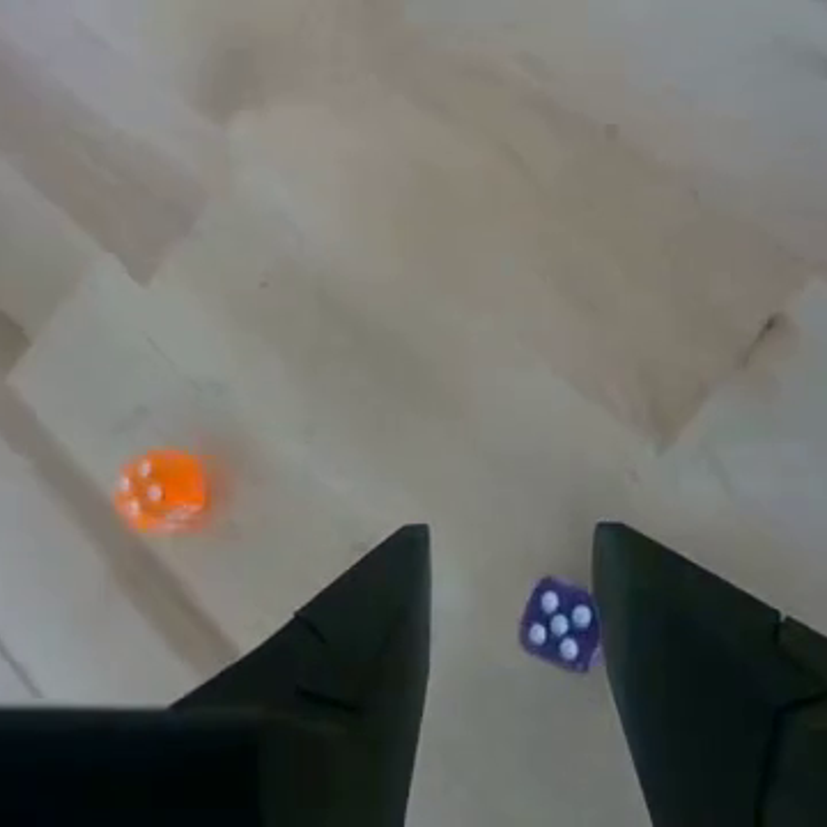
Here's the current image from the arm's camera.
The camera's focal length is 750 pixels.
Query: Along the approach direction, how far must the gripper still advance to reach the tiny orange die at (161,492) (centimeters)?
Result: Approximately 4.7 cm.
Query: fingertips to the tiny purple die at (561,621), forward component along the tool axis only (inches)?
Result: Approximately 0.8 in.
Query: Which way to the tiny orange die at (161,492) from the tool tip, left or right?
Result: Left.
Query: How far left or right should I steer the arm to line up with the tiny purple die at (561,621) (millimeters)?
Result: 11 mm right.
